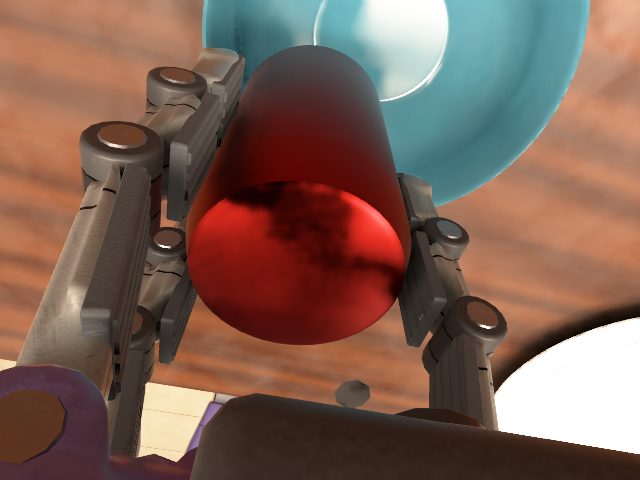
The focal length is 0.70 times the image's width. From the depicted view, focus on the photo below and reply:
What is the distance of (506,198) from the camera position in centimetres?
31.1

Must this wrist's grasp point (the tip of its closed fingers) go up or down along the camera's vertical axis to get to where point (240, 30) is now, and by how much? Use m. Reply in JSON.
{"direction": "up", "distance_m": 0.091}

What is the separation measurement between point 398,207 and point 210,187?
50 millimetres

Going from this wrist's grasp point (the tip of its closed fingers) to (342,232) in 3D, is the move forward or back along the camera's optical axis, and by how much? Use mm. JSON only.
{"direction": "back", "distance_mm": 39}

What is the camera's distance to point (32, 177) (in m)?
0.307

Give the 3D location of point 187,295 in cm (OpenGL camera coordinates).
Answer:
(-3.9, -1.6, -13.4)

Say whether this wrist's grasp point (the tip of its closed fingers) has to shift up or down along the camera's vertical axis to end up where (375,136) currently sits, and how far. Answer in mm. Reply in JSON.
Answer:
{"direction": "up", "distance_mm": 20}

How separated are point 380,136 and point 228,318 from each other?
0.076 metres

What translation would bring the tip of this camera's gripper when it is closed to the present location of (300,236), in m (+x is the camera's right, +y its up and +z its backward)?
(-0.001, -0.011, 0.038)

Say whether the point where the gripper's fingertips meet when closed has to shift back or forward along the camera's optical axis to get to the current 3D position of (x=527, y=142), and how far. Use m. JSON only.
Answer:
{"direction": "forward", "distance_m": 0.073}

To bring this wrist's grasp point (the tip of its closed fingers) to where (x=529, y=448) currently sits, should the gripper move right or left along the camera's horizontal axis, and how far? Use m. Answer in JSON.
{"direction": "right", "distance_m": 0.016}

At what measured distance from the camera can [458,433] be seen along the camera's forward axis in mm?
27

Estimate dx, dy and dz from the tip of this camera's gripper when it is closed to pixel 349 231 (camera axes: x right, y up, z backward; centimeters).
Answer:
(1.1, -1.0, 3.9)

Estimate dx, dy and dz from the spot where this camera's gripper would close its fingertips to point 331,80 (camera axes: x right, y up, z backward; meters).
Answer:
(0.008, 0.044, -0.006)

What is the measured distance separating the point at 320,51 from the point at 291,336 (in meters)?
0.118

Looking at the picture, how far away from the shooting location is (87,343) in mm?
57

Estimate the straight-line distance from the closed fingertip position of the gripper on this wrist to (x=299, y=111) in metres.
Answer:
0.033

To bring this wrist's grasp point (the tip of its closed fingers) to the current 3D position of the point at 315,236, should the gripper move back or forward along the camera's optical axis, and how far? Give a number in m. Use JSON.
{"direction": "back", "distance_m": 0.038}

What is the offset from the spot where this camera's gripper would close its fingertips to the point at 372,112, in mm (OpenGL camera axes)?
(22, 33, -6)

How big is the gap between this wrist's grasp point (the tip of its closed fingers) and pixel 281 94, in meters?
0.037
